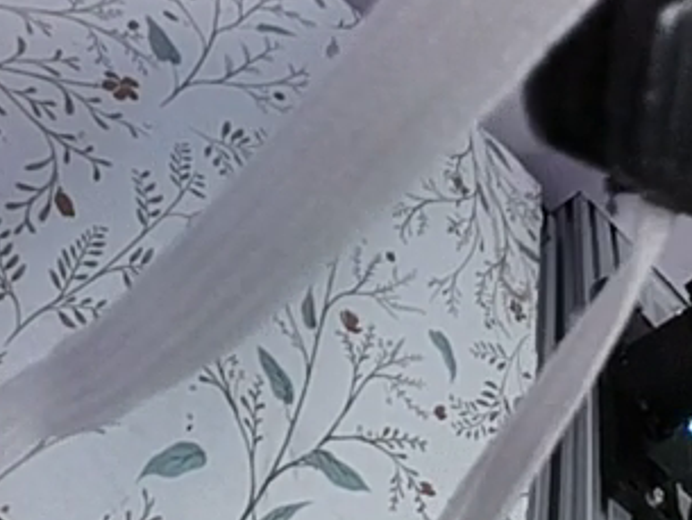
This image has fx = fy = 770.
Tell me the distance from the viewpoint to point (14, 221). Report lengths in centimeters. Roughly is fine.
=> 24 centimeters.
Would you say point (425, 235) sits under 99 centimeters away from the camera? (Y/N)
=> Y.
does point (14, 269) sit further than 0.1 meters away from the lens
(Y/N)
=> Y.
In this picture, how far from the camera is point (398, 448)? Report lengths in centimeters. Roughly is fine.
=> 30 centimeters.
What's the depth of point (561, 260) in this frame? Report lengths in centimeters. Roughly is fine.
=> 53 centimeters.
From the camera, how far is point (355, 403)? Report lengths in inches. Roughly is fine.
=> 12 inches.
